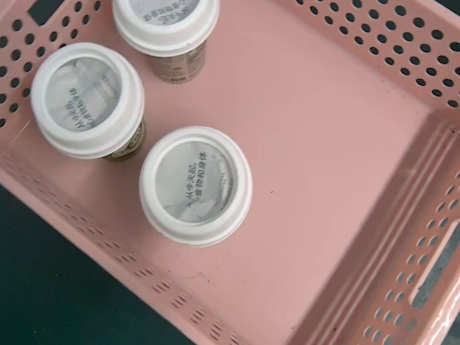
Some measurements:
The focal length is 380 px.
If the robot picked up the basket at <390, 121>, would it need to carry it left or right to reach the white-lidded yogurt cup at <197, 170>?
Left

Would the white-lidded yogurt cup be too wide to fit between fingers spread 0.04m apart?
Yes

